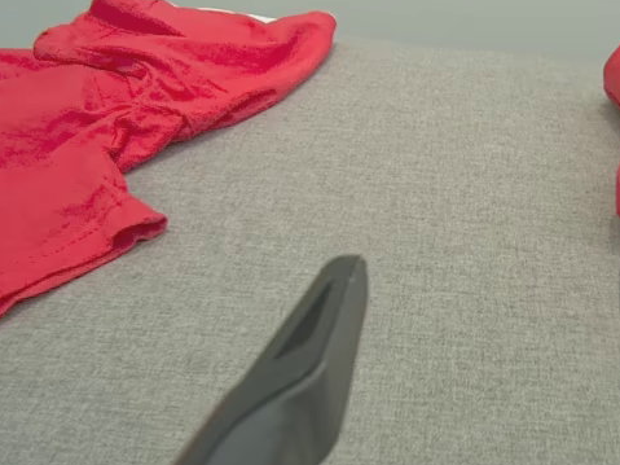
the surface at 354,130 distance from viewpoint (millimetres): 343
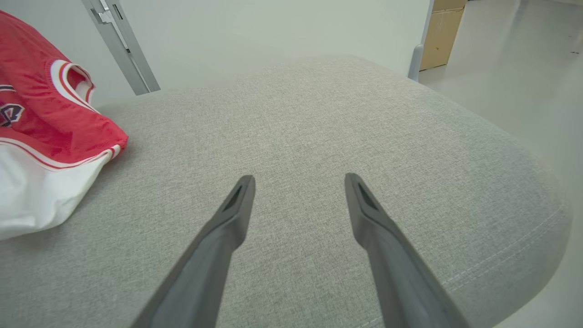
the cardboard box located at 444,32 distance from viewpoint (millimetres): 1277
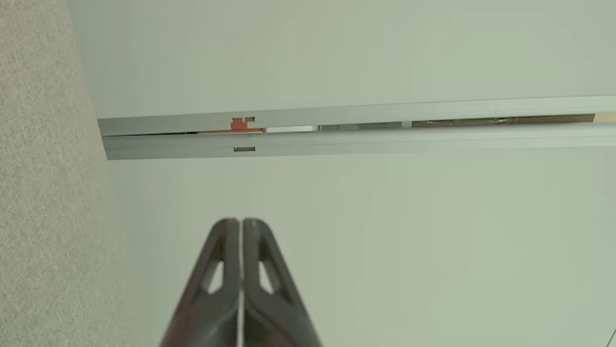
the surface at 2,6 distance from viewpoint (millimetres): 242
